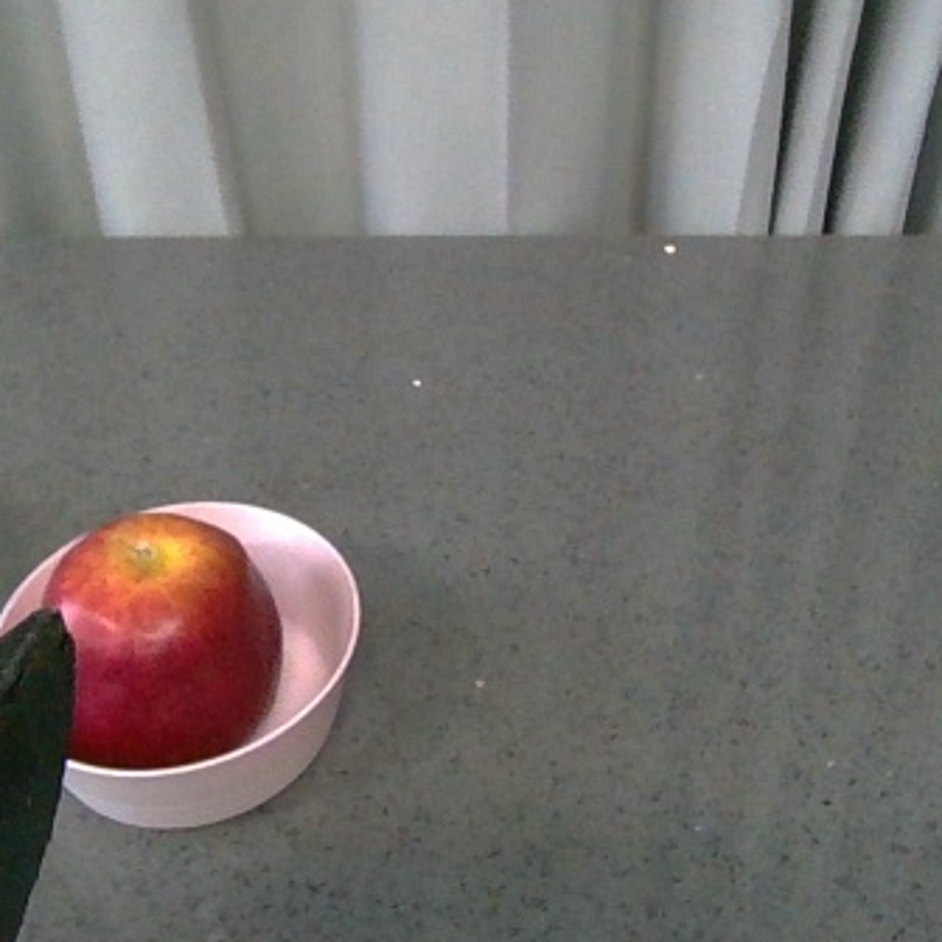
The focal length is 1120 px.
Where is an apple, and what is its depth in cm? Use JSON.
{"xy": [166, 604], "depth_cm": 33.6}
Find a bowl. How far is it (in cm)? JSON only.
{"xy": [304, 567], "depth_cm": 40.1}
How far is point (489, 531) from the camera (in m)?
0.474
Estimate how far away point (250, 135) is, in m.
0.715
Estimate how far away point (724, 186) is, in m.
0.679
